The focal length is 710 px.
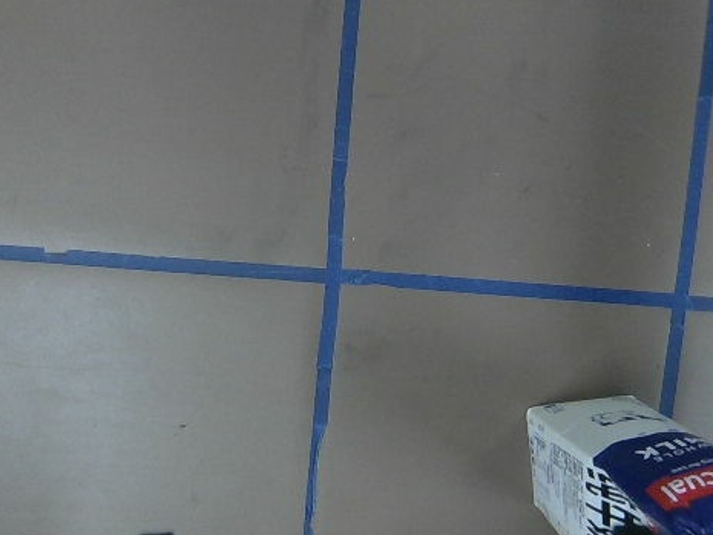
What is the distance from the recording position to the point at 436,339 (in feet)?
1.587

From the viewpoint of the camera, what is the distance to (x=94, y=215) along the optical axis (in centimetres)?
46.3

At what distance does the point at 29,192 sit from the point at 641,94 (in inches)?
16.07

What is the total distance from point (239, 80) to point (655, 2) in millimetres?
277

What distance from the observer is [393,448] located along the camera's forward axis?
19.24 inches

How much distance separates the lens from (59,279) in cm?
46.6

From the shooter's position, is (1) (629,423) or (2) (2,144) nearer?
(1) (629,423)

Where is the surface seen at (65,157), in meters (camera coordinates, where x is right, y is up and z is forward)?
(-0.190, 0.072, 0.459)

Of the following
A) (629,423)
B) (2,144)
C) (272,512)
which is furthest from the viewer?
(272,512)

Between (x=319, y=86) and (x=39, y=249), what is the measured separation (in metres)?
0.213

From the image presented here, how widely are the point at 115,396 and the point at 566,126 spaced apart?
352 mm

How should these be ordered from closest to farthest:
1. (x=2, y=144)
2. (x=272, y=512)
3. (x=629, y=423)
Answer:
(x=629, y=423) < (x=2, y=144) < (x=272, y=512)

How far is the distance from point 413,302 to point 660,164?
0.190 meters

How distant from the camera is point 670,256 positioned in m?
0.487

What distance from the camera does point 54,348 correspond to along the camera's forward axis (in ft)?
1.540

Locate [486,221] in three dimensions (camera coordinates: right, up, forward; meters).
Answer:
(0.087, 0.031, 0.478)

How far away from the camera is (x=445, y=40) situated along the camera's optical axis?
0.466 metres

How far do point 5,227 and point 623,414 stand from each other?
0.408m

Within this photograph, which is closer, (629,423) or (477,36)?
(629,423)

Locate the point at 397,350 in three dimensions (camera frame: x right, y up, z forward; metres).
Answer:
(0.028, -0.057, 0.483)

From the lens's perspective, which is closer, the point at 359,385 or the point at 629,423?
the point at 629,423

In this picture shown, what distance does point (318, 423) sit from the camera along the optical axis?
1.589 ft

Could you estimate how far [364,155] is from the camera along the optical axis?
1.541ft
